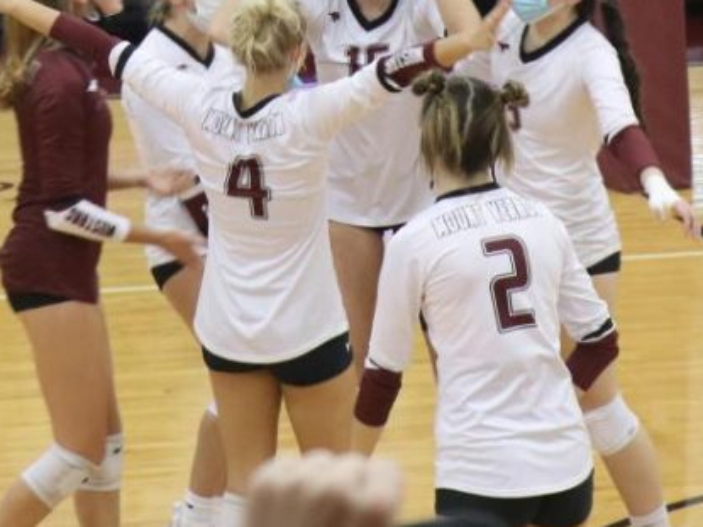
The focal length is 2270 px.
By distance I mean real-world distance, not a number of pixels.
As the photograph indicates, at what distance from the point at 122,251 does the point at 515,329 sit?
5409 mm

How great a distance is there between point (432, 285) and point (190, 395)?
123 inches

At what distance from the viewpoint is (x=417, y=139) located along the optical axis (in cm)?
658

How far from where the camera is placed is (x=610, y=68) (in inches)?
243

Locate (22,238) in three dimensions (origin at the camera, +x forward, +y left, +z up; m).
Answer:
(5.65, 0.82, 0.06)

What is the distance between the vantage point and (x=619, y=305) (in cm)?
892

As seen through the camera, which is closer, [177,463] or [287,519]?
[287,519]

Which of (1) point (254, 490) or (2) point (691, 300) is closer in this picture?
(1) point (254, 490)

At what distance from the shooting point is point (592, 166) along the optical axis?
6.33 m

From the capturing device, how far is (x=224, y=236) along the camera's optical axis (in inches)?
221

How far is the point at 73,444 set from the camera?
5.67 meters

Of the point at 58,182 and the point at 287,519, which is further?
the point at 58,182

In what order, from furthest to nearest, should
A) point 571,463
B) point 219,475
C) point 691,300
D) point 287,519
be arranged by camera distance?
point 691,300, point 219,475, point 571,463, point 287,519

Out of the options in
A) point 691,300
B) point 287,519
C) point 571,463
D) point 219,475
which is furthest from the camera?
point 691,300

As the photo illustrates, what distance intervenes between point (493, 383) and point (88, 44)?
1.49 meters

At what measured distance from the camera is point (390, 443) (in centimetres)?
738

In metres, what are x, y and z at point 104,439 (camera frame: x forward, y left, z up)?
(5.74, 0.62, -0.44)

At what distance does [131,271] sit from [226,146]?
14.2ft

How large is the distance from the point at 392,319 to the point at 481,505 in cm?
46

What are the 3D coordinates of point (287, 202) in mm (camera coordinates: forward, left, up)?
(5502, 156, 148)

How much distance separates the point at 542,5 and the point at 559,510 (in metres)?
1.85

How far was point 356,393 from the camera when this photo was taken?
5655 millimetres

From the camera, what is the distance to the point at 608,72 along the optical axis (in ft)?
20.2
